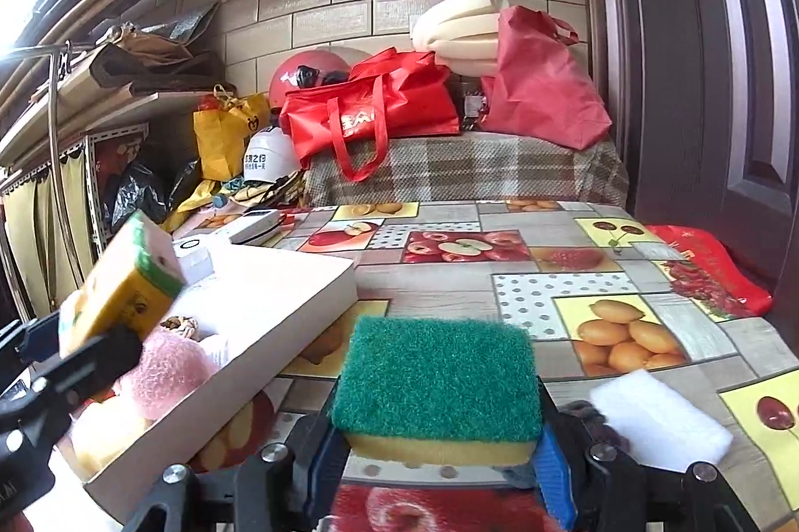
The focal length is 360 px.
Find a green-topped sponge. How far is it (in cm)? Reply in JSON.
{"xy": [437, 379], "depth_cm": 10.0}
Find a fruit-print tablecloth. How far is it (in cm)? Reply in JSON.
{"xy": [619, 268], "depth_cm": 39.3}
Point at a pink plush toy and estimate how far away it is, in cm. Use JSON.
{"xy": [168, 373], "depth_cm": 16.4}
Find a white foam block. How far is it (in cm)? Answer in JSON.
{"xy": [657, 420], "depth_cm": 16.6}
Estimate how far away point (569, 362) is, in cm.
25.9
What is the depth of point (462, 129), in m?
0.81
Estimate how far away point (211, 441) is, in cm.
18.5
